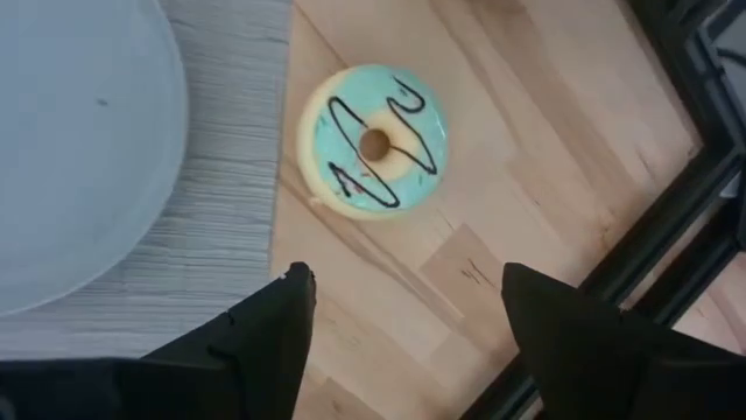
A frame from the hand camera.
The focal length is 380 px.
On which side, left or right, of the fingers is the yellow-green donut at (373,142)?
left

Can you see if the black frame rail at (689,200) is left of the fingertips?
nope

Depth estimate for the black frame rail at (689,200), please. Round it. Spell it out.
eleven inches

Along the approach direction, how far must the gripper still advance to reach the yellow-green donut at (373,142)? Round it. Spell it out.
four inches

